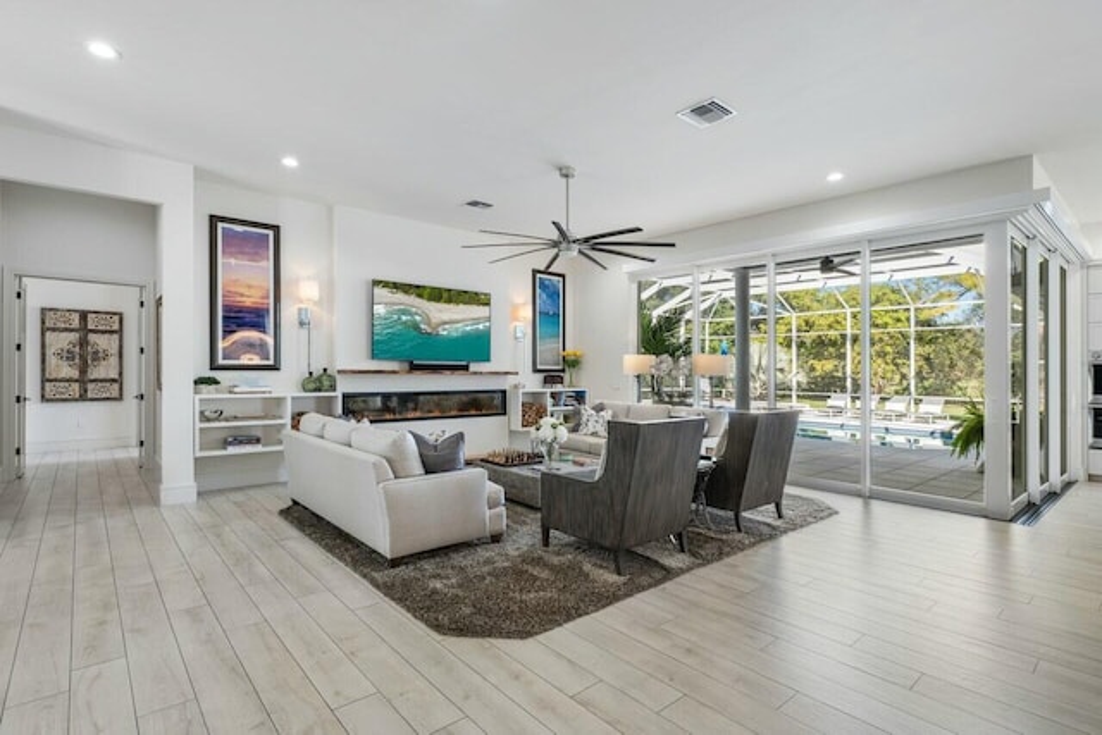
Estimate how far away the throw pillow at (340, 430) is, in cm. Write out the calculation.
Edge pixels: (323, 427), (351, 434)
Actual span ≈ 22.0 cm
Span in pixels = √((351 - 323)² + (434 - 427)²) = 29 px
Focal length ≈ 560 px
Depth = focal length · actual span / span in pixels = 560 · 22.0 / 29 = 424.8 cm
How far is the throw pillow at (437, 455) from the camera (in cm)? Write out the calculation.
Edge pixels: (411, 436), (465, 436)
Actual span ≈ 37.0 cm
Span in pixels = 465 - 411 = 54 px
Depth = focal length · actual span / span in pixels = 560 · 37.0 / 54 = 383.7 cm
